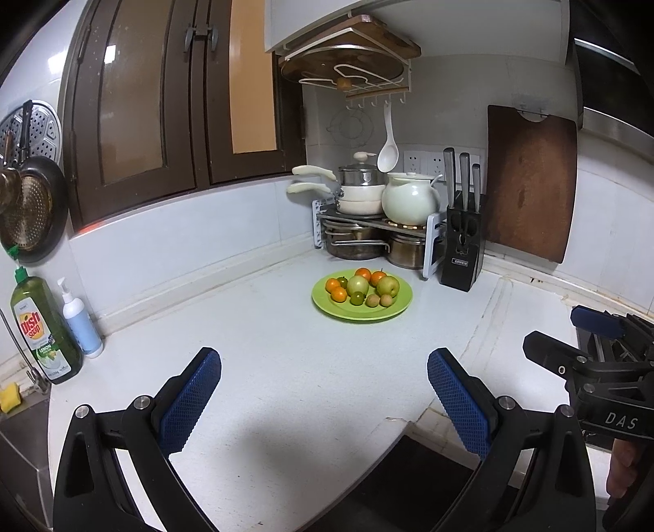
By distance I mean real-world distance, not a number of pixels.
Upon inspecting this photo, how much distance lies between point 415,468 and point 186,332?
0.479 m

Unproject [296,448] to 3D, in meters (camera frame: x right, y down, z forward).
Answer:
(-0.034, 0.203, 0.249)

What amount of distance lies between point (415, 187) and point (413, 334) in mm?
346

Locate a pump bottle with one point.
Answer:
(82,323)

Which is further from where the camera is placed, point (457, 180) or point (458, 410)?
point (457, 180)

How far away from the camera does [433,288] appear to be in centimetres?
57.8

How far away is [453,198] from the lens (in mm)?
480

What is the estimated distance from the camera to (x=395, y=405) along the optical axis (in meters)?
0.297

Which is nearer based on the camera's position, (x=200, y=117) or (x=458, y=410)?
(x=458, y=410)

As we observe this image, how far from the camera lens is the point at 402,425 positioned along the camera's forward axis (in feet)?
0.877

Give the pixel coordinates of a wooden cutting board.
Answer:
(531,184)

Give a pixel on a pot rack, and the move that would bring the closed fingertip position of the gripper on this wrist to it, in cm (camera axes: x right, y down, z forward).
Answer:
[432,247], offset (26.1, -10.7, 43.4)

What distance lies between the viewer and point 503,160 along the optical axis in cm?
48.2

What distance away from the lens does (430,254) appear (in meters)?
0.563

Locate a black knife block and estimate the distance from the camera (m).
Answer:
(464,250), 0.525 m

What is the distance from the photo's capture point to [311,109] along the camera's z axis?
0.717 metres

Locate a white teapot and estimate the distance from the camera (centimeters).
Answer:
[411,201], 55.8 centimeters

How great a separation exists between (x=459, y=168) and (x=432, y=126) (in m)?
0.153

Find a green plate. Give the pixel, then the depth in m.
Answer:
(360, 313), 0.484 m

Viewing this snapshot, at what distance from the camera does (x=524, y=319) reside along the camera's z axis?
41.9 centimetres

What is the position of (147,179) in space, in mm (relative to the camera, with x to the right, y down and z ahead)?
(-448, -249, 485)

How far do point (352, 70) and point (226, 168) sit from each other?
1.426ft

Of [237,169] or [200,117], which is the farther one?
[237,169]
